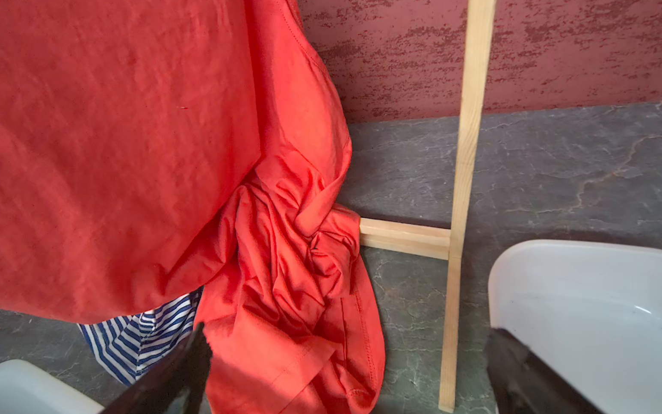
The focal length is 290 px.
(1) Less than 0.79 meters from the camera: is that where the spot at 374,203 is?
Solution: yep
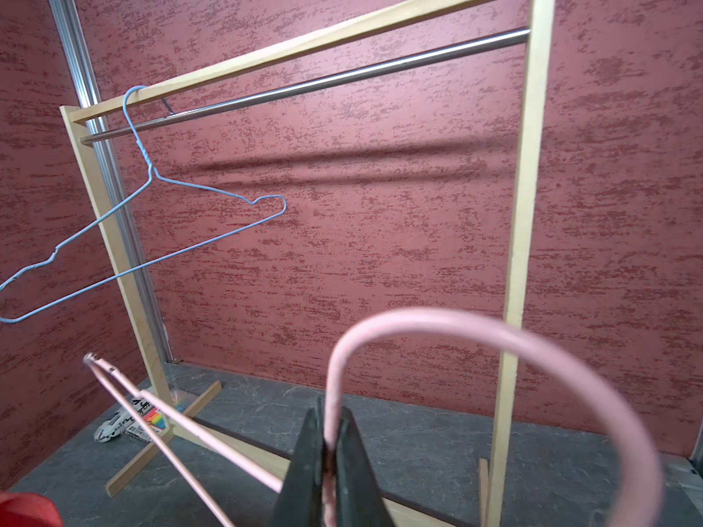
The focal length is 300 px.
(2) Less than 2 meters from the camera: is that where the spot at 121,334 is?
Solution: yep
